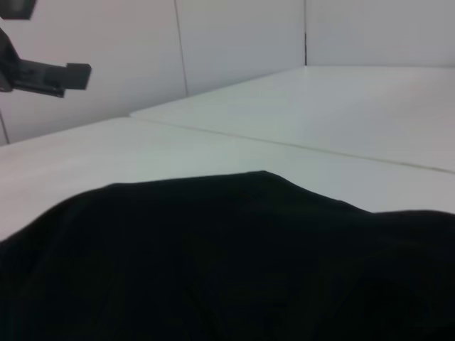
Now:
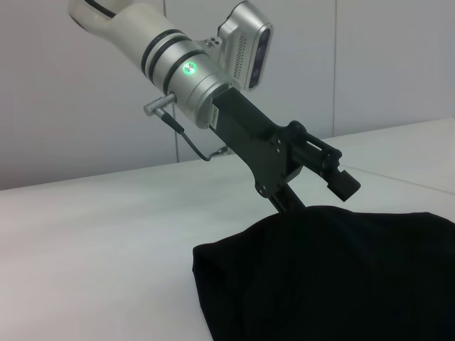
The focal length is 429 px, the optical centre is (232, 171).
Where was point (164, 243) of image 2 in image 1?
out of view
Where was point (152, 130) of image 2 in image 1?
out of view
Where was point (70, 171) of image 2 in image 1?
out of view
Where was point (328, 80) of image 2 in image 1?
[173, 36]
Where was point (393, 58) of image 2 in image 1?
[237, 10]
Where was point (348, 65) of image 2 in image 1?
[191, 19]
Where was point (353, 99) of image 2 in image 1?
[202, 56]
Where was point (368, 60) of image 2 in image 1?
[212, 13]
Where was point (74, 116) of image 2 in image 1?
out of view
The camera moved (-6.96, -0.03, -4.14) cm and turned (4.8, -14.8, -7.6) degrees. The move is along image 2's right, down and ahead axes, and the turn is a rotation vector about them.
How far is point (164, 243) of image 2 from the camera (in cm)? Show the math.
In image 1: out of view, so can't triangulate
Estimated depth ≈ 45.2 cm
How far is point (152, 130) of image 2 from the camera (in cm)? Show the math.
In image 1: out of view, so can't triangulate
Estimated depth ≈ 80.2 cm
